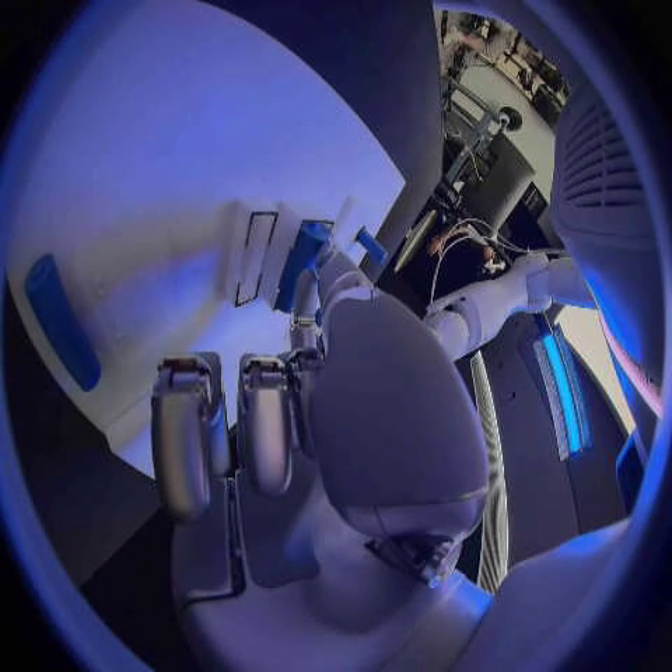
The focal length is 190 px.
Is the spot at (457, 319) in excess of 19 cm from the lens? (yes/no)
yes
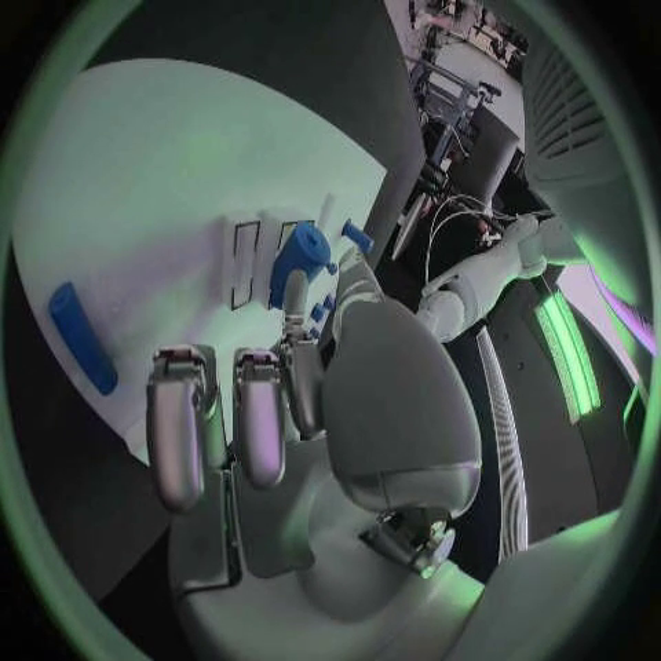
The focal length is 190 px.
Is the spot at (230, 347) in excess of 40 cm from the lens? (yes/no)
no
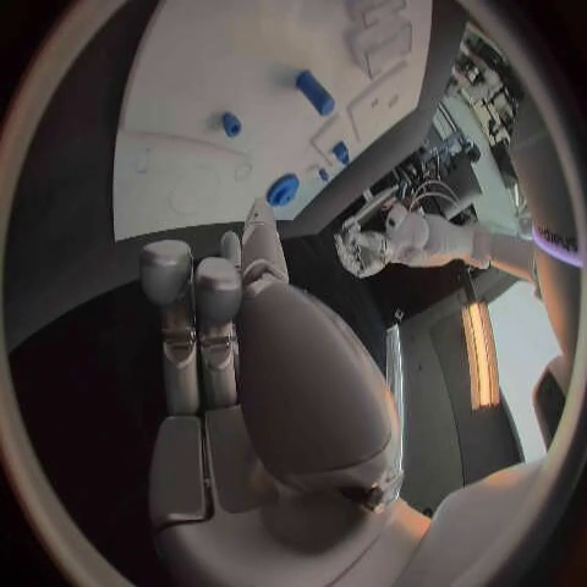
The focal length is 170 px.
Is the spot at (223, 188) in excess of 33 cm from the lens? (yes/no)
no
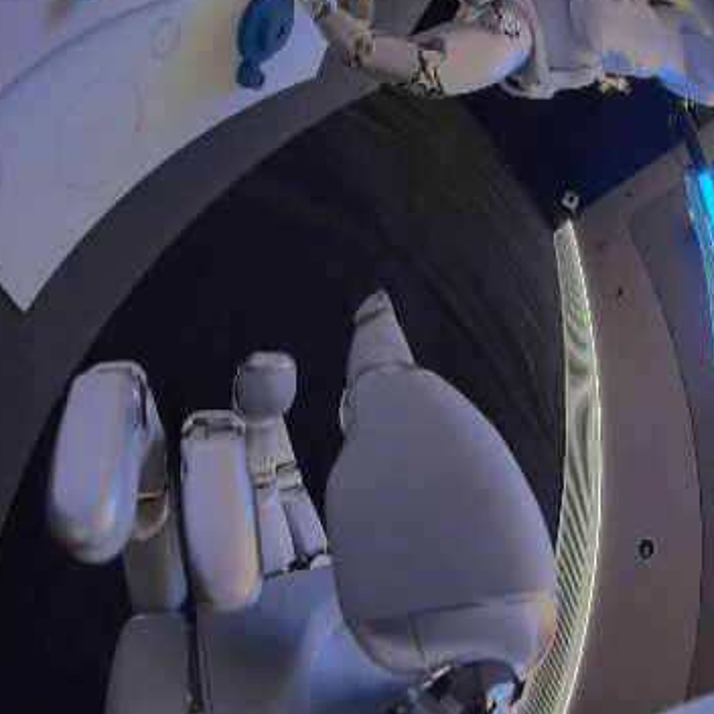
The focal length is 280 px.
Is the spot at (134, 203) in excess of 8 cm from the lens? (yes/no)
yes
